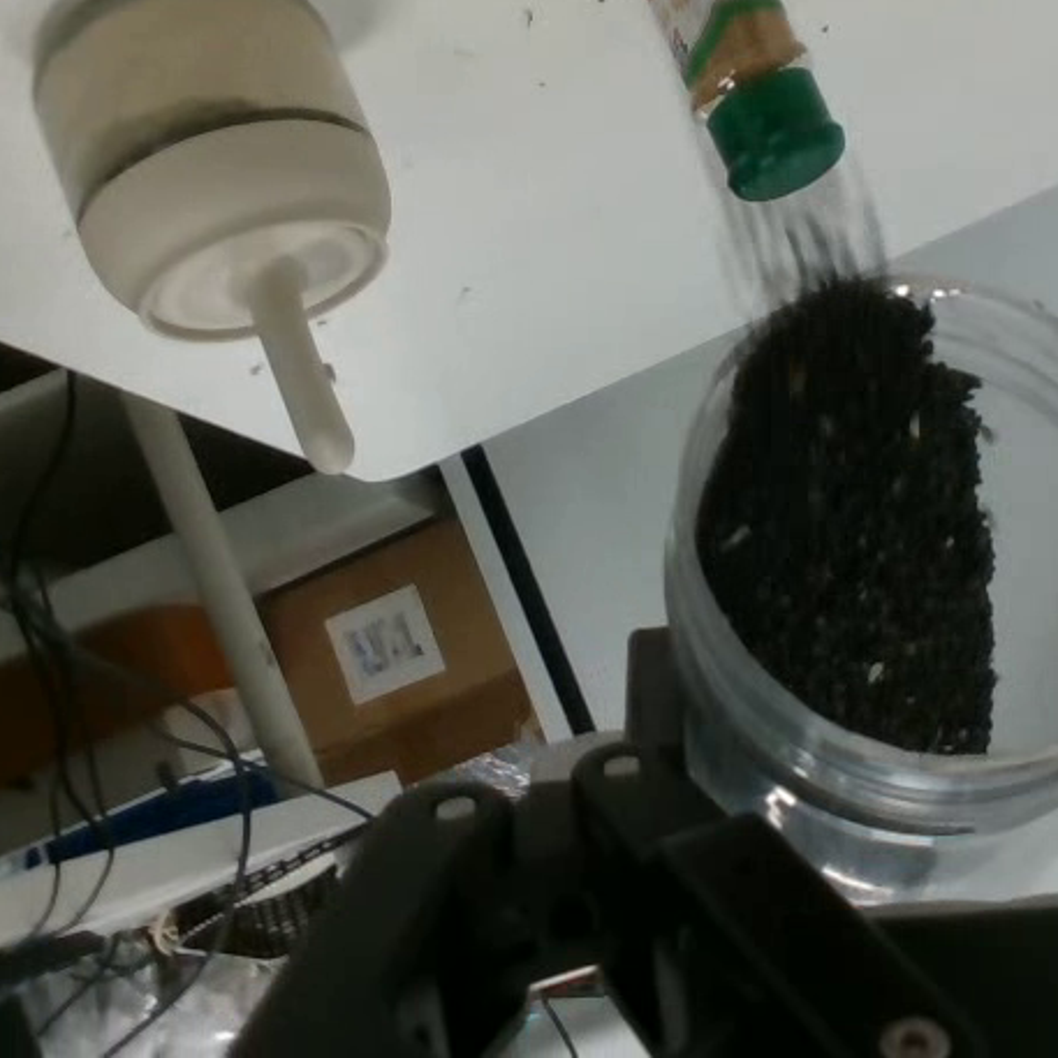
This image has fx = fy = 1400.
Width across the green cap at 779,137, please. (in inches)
Looks like 1.3 inches.
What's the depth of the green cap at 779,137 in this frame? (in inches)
15.4 inches.
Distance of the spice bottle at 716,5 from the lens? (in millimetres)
That's 399 millimetres.
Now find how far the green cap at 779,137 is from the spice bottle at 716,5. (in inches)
It comes to 1.7 inches.
